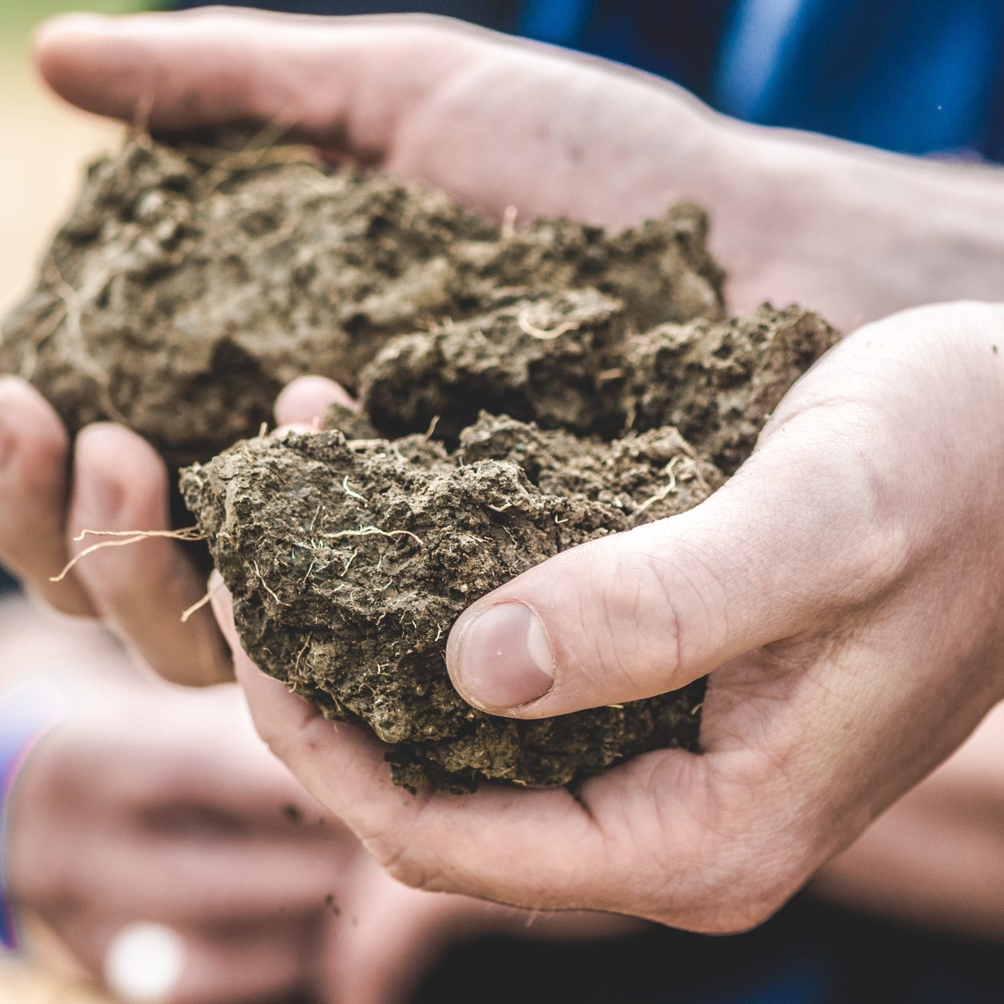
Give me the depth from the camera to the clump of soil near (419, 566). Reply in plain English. The depth is 7.9 inches.
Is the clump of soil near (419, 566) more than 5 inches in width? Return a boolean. False
